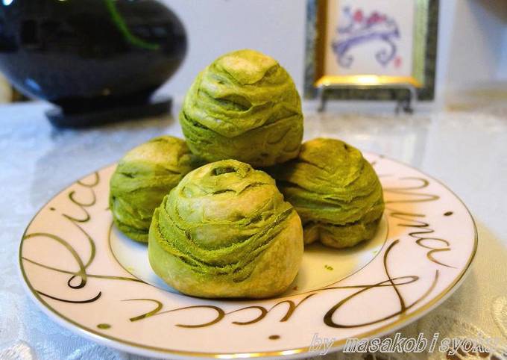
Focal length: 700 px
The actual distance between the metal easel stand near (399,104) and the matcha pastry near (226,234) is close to 11.3 inches.
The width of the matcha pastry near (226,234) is 2.5 inches.
